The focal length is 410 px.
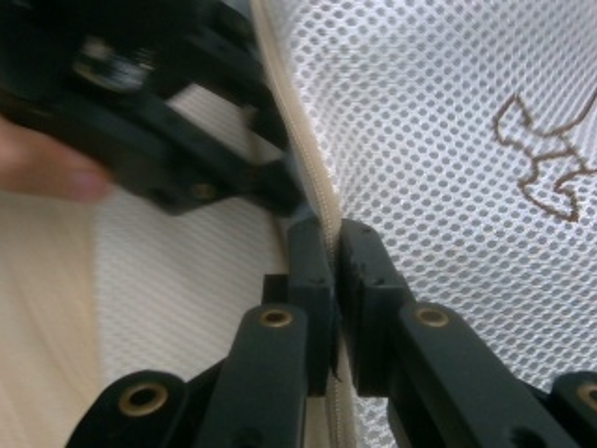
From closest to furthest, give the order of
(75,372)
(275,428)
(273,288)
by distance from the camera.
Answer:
(275,428), (273,288), (75,372)

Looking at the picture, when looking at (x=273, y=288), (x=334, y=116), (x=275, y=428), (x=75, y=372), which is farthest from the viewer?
(x=75, y=372)

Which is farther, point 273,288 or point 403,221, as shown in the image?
point 403,221

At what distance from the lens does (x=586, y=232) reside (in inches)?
5.57

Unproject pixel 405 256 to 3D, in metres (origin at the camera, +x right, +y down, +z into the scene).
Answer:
(0.033, 0.010, 0.127)

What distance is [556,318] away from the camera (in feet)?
0.450

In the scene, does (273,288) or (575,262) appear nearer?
(273,288)

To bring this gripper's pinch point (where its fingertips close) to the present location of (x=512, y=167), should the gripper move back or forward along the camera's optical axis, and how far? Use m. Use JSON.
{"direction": "forward", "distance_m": 0.032}

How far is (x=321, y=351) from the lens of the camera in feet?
0.250

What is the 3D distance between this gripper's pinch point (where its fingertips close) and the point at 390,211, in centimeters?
2.8

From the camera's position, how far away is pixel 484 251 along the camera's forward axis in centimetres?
13.0

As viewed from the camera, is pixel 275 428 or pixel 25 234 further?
pixel 25 234

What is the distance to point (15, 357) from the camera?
0.539ft

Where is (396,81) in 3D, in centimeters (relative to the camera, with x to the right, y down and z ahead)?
(3.3, -4.8, 13.6)

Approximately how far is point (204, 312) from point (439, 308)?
129 mm

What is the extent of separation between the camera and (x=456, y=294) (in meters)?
0.130

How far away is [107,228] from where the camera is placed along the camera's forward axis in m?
0.188

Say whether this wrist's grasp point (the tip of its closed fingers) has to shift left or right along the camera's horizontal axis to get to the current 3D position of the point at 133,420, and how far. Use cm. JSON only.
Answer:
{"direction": "left", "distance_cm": 2.8}

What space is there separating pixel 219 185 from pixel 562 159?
0.420ft

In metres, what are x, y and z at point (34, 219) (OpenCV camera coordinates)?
(-0.122, -0.002, 0.184)

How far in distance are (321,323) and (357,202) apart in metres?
0.056

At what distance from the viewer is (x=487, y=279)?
13.1 centimetres

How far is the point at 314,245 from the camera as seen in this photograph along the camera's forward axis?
0.088m

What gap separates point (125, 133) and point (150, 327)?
0.314ft

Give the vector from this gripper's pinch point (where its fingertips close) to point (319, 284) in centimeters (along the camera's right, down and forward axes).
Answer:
(-0.3, 0.5, -3.7)

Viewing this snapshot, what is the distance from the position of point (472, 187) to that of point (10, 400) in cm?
19.4
